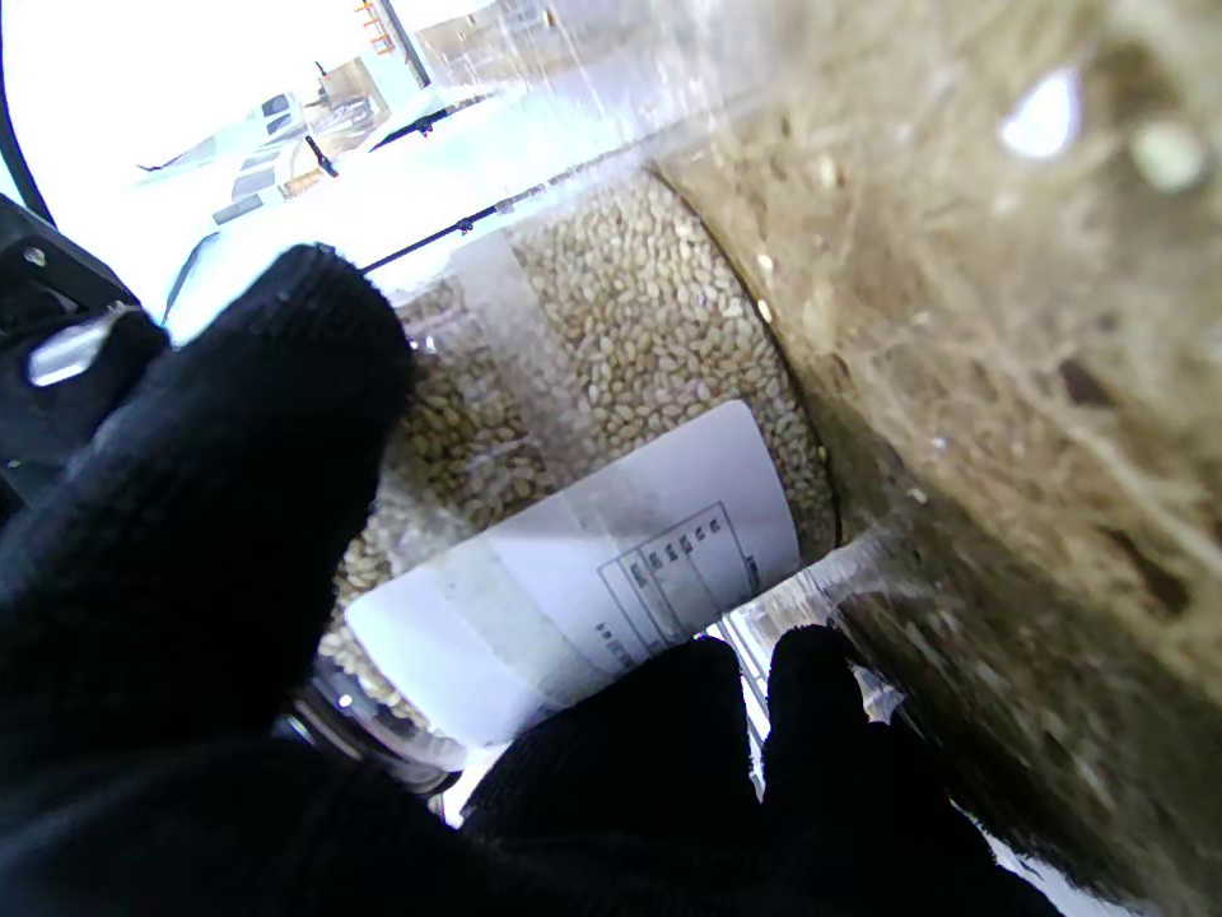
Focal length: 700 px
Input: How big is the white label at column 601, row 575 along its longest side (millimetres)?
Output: 61 millimetres.
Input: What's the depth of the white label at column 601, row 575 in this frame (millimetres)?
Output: 96 millimetres.
